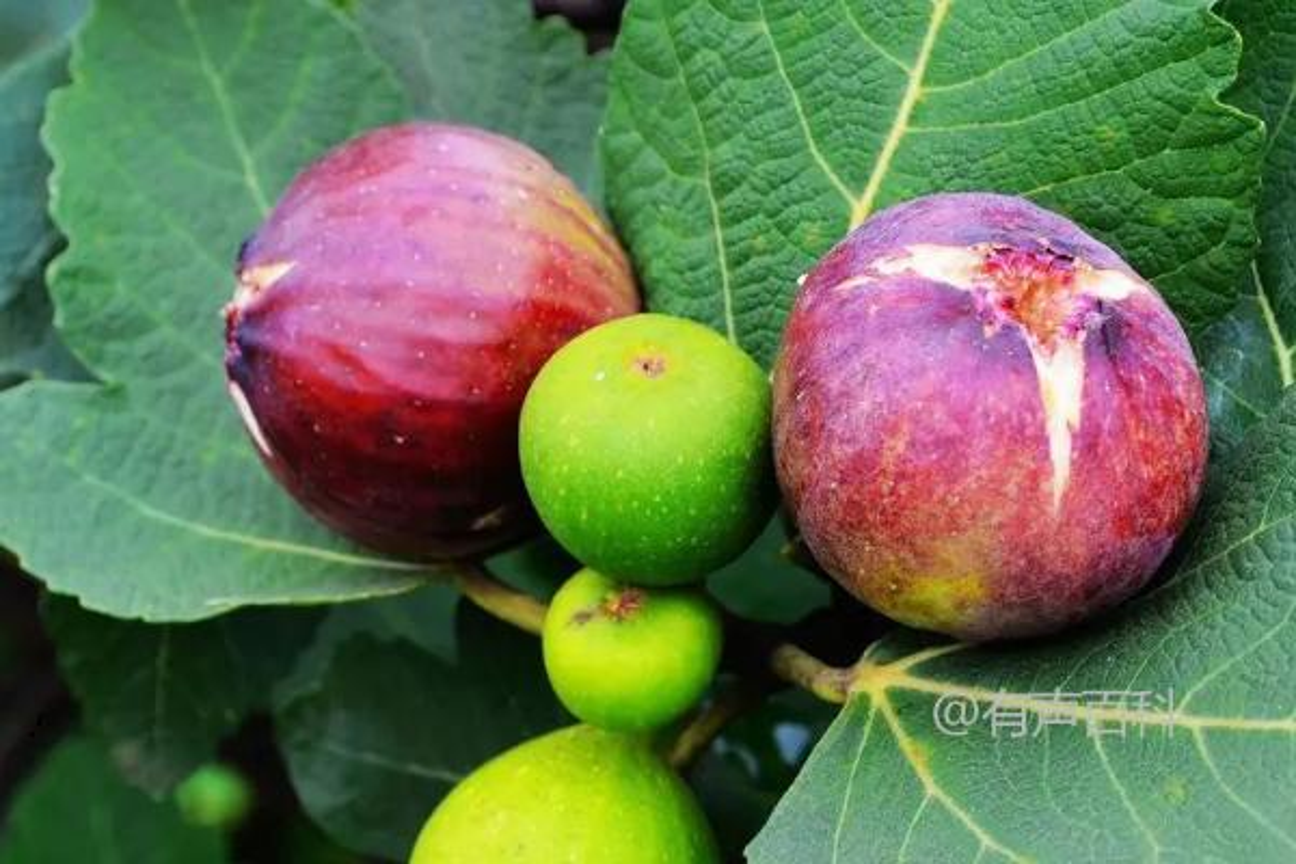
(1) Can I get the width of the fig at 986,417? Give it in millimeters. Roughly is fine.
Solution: 49
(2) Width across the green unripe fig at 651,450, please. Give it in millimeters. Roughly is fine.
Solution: 29
